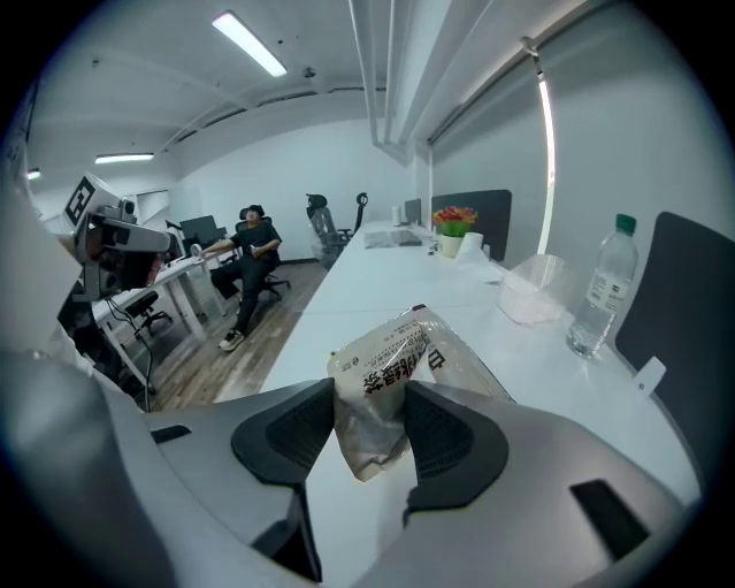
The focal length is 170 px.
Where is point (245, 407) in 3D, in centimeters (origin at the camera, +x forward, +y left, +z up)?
(5.3, 4.8, -4.4)

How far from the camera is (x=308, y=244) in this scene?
320.4 centimetres

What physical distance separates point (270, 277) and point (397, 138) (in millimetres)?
2887

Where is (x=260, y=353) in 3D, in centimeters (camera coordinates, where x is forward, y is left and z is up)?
(124.5, 86.7, -48.3)

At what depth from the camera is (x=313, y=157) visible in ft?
8.193

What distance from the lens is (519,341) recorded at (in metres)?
0.222

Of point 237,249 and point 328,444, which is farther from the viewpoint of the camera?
point 237,249

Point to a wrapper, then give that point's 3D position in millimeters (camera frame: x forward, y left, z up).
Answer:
[397, 368], at (97, -17, -44)

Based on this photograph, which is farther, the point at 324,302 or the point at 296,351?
the point at 324,302

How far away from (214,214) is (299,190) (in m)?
2.089

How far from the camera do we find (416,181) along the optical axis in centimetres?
195.7

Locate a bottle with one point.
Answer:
(600, 287)

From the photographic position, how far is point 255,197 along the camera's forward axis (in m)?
2.773

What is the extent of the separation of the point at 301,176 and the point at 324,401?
351.5cm

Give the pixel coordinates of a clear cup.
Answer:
(535,287)

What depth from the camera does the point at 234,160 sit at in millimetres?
2421

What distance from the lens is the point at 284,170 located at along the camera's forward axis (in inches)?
101.84

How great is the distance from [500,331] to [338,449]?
28.9cm

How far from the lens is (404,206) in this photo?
2807 millimetres

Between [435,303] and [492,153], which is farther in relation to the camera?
[492,153]

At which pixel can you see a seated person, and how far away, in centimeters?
[252, 258], 172.6 centimeters
